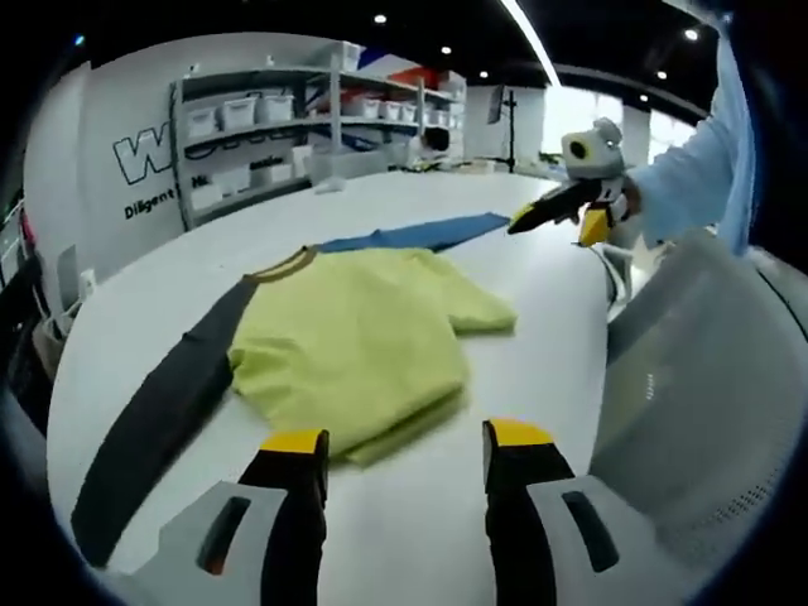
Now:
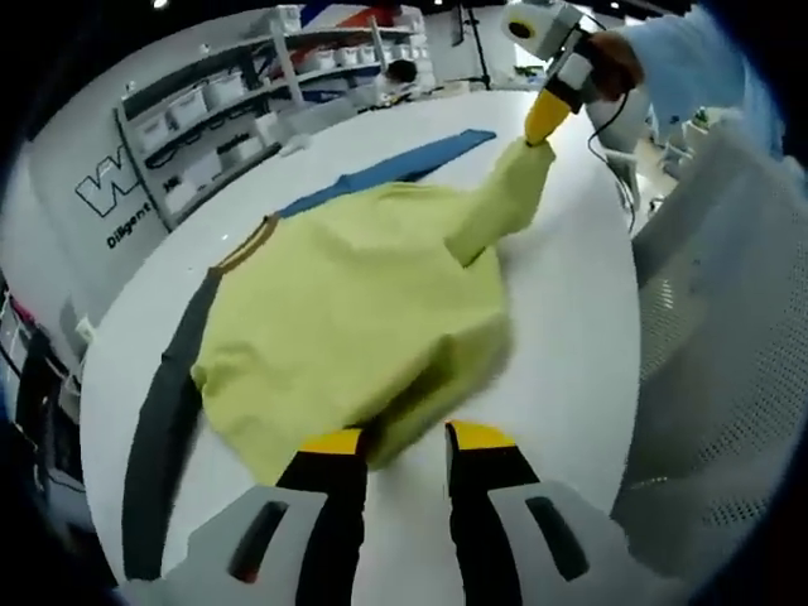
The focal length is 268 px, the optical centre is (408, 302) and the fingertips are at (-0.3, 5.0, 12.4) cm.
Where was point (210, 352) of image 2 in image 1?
[246, 343]
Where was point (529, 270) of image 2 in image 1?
[522, 340]
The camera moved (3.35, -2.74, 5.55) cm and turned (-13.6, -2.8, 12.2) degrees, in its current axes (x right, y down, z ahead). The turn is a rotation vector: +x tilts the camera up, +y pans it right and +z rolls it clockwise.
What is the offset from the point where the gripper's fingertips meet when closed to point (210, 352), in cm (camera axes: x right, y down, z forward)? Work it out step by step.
Match in image 1: (246, 343)
Lens distortion: too large to triangulate
Depth ≈ 19.0 cm
Right of the camera ≈ -17.9 cm
Down from the camera ≈ 4.6 cm
From the fingertips = (right, down, depth) − fingertips = (-17.9, 4.6, 19.0) − (-0.3, 5.0, 12.4) = (-17.6, -0.4, 6.6) cm
Would the fingertips close on that exact spot? no
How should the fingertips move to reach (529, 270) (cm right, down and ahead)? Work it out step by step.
Match in image 1: (522, 340)
Lens distortion: too large to triangulate
Depth ≈ 18.7 cm
Right of the camera ≈ 9.1 cm
Down from the camera ≈ -2.4 cm
From the fingertips = (right, down, depth) − fingertips = (9.1, -2.4, 18.7) − (-0.3, 5.0, 12.4) = (9.4, -7.4, 6.3) cm
Would the fingertips close on that exact spot? no
